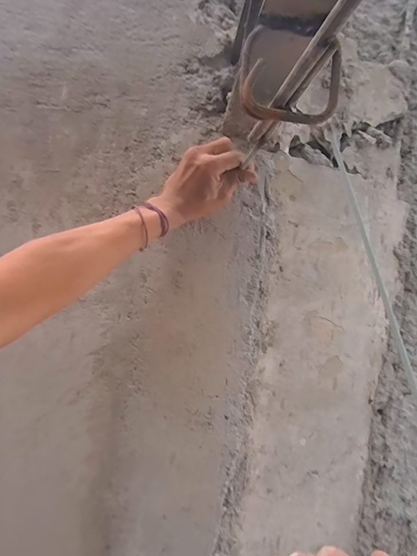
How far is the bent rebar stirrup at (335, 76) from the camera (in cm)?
27.1
